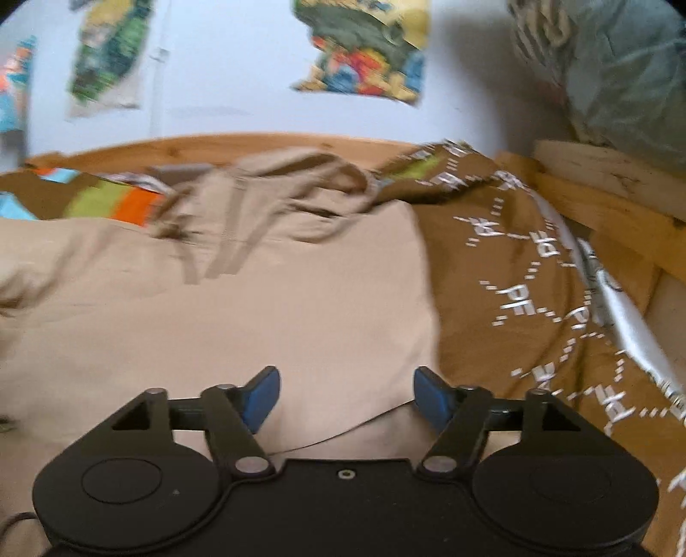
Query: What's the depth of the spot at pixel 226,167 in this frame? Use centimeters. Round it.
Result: 47 cm
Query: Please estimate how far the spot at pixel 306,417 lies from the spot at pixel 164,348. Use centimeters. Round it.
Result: 12 cm
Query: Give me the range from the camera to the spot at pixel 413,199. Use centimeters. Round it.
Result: 39 cm
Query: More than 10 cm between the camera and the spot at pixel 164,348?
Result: yep
